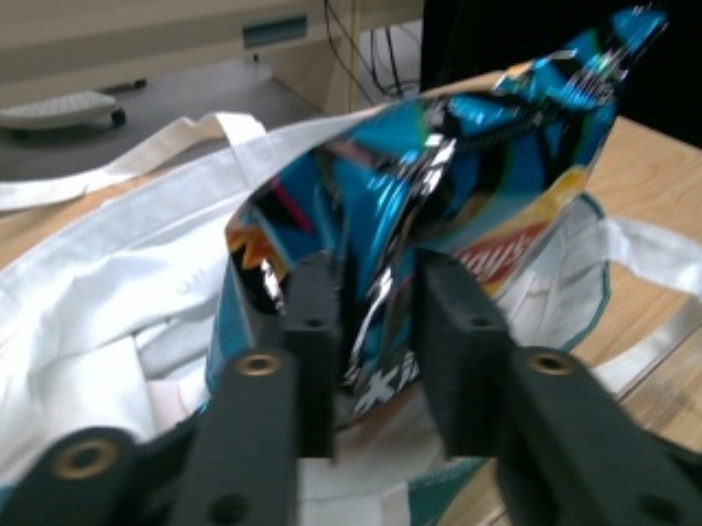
Operator: How distant is the white tote bag @ (x=91, y=329) from point (x=290, y=58)? No need to be exact.
Robot: about 183 cm
Operator: Say the depth of point (x=38, y=123). No need to be exact.
Robot: about 155 cm
Operator: Please determine how far apart point (x=501, y=410) and point (x=112, y=165) are. No need to be exact.
Robot: about 42 cm
Operator: what is distance of the white tote bag @ (x=91, y=329) to the camera
No need to be exact.
Robot: about 25 cm
Operator: Check whether the distance from the camera to point (x=290, y=58) is below 400 cm.
Robot: yes
